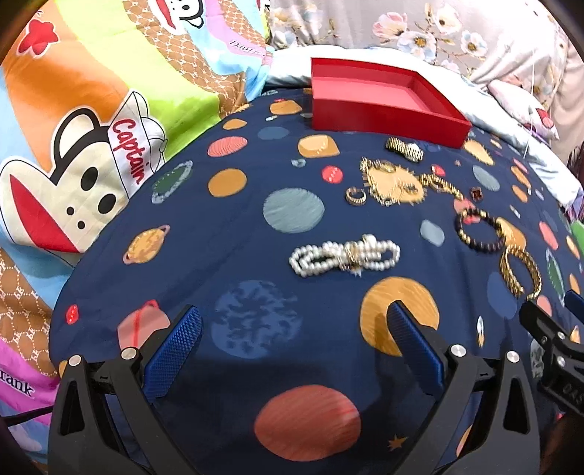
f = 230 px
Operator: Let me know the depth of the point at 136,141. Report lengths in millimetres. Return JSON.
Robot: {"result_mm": 202}
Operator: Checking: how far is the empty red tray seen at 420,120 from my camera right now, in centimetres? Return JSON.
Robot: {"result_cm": 23.1}
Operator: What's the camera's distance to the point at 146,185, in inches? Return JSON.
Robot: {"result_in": 8.2}
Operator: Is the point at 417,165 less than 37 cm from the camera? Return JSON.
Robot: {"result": true}
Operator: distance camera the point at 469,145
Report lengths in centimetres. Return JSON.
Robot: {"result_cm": 27.6}
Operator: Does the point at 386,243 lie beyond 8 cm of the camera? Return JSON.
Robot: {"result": true}
